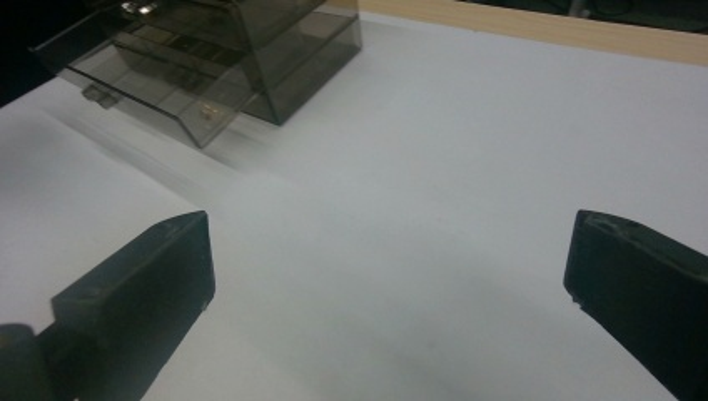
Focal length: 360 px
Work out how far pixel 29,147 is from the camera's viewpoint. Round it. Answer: 34 cm
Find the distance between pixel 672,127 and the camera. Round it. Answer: 25 cm
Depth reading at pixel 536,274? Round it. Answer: 20 cm
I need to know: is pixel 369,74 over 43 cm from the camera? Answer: no
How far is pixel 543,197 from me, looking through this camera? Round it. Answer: 23 cm
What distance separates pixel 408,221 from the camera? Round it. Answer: 23 cm
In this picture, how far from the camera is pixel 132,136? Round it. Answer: 33 cm
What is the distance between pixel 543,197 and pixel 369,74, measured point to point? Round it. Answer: 19 cm
